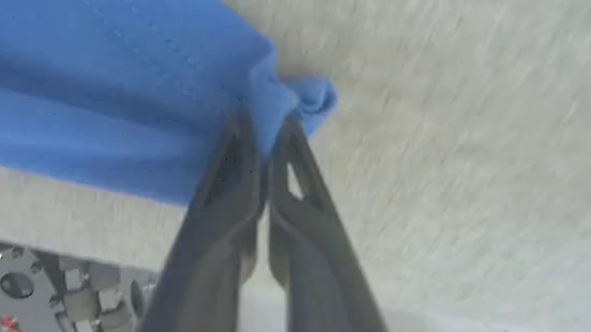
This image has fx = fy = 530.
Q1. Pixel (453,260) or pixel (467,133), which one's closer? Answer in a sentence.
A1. Pixel (467,133) is nearer.

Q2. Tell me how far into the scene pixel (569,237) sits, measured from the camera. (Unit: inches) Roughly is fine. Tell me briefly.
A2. Around 6 inches.

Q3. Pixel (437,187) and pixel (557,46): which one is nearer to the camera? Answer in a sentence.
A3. Pixel (557,46) is nearer.

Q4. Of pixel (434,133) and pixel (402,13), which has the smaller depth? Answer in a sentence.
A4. The nearer one is pixel (402,13).

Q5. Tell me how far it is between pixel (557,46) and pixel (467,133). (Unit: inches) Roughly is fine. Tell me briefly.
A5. Looks like 1 inch.

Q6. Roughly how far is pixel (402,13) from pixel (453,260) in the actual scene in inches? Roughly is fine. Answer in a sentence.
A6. I'd say 3 inches.

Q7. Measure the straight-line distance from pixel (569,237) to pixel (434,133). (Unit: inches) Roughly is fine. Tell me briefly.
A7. Roughly 2 inches.

